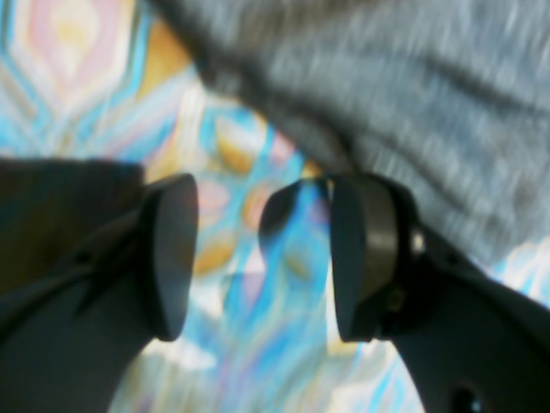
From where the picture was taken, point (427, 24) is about 121 millimetres away.
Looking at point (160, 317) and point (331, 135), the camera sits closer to point (160, 317).
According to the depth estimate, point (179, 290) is 94 millimetres from the camera.
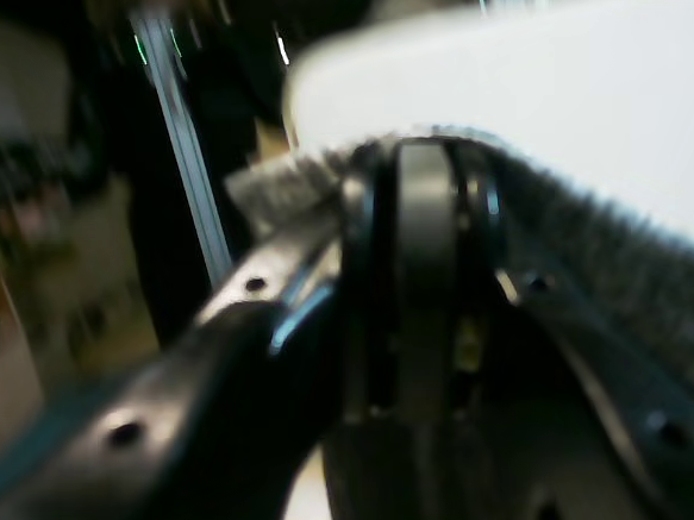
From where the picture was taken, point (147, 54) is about 1388 millimetres away.
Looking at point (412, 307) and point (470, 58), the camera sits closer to point (412, 307).
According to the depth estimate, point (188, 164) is 1403 millimetres from the camera.
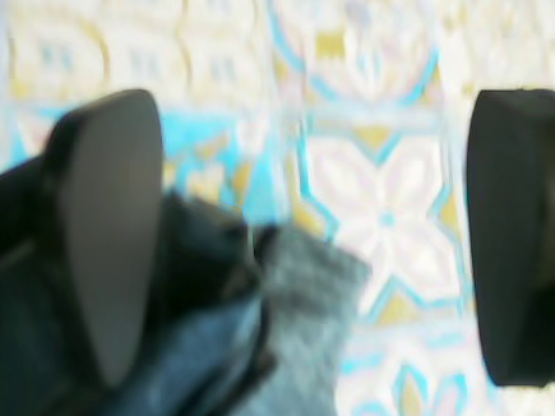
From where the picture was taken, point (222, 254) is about 210 millimetres away.
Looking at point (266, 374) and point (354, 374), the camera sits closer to point (266, 374).
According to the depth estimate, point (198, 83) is 246 millimetres from the camera.
